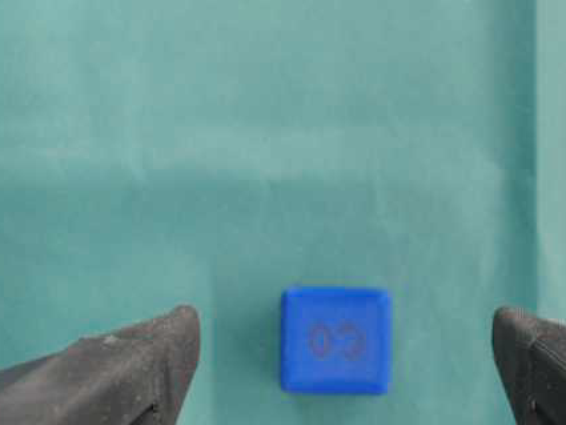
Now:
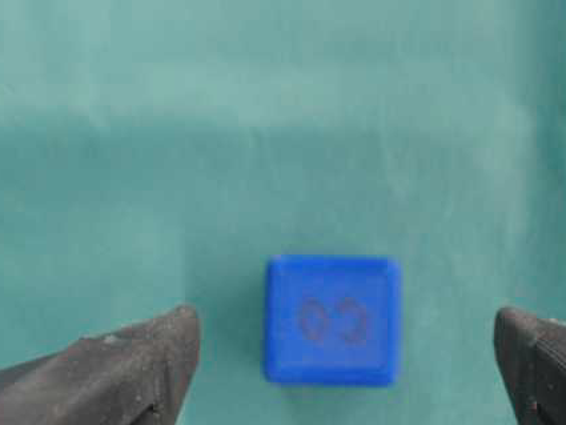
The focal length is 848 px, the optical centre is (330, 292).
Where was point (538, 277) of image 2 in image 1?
[508, 305]
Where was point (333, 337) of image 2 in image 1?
[337, 354]
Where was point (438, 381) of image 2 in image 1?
[424, 393]
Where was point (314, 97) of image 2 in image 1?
[320, 154]
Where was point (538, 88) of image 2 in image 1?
[507, 147]
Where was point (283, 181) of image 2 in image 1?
[293, 224]
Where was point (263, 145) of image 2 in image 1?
[276, 194]
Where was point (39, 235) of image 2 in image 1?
[88, 269]
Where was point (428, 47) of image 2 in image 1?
[415, 112]
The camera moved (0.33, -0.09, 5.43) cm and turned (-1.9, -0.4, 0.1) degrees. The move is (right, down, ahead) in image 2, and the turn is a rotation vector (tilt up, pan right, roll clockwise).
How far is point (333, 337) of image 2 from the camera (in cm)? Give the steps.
Same point in image 1: (337, 354)
Lens distortion: small
Corrected for the turn = (337, 354) rotated by (1.9, 0.4, -0.1) degrees = (343, 326)
Shift in y = 326 - 337 = -11 px
Pixels from centre = 326 - 292 = 34 px
Depth = (focal length * move down - pixels from centre * move ahead) / shift = (848 * (-0.09) - 34 * 5.43) / (-11) = (-76.32 - 184.62) / (-11) = -260.94 / (-11) = 23.7 cm
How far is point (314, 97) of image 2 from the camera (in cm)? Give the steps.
Same point in image 1: (320, 154)
Lens distortion: small
Corrected for the turn = (320, 154) rotated by (1.9, 0.4, -0.1) degrees = (326, 125)
Shift in y = 125 - 97 = 28 px
Pixels from centre = 125 - 292 = -167 px
Depth = (focal length * move down - pixels from centre * move ahead) / shift = (848 * (-0.09) - (-167) * 5.43) / 28 = (-76.32 - (-906.81)) / 28 = 830.49 / 28 = 29.7 cm
